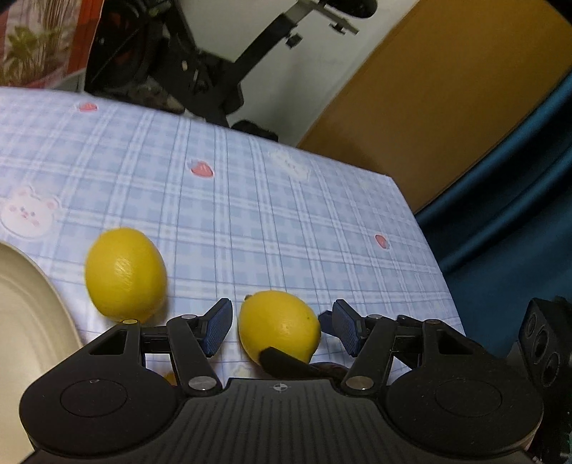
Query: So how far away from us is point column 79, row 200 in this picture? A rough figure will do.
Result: about 17 centimetres
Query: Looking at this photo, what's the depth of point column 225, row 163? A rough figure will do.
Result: about 28 centimetres
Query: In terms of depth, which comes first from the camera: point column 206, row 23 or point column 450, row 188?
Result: point column 450, row 188
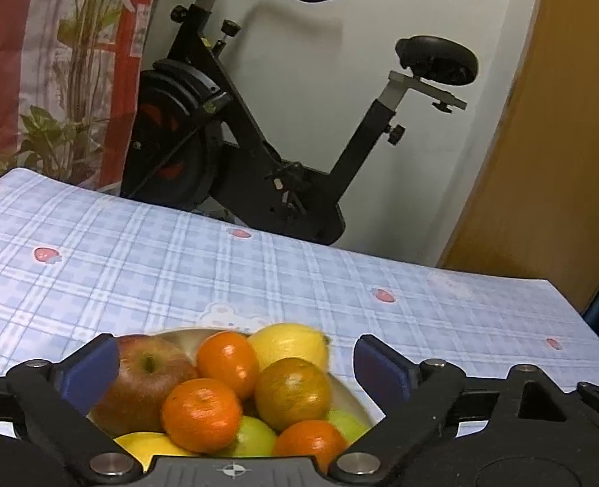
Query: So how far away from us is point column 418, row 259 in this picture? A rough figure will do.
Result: about 139 centimetres
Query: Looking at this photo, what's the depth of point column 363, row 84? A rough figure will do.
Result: about 123 centimetres
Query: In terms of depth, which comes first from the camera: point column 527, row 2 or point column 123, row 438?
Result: point column 123, row 438
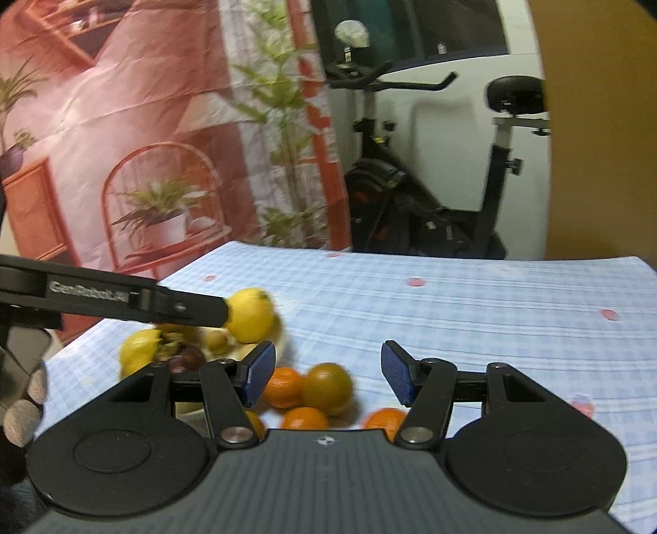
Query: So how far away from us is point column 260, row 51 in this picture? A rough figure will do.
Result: about 87 centimetres
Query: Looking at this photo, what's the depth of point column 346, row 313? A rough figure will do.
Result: about 36 centimetres
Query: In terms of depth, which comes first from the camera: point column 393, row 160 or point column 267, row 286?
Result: point column 267, row 286
